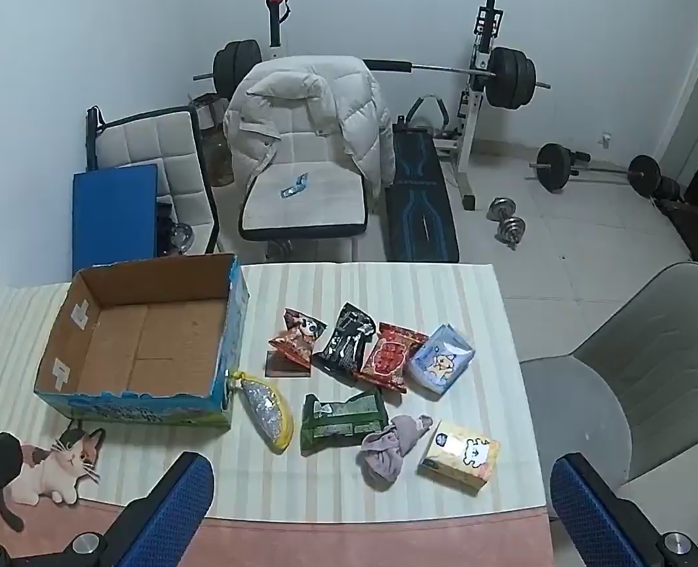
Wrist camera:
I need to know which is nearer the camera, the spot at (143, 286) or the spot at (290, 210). The spot at (143, 286).
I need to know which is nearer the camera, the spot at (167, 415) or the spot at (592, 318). The spot at (167, 415).
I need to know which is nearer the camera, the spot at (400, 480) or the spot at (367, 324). The spot at (400, 480).
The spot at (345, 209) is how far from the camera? ~1296 mm.
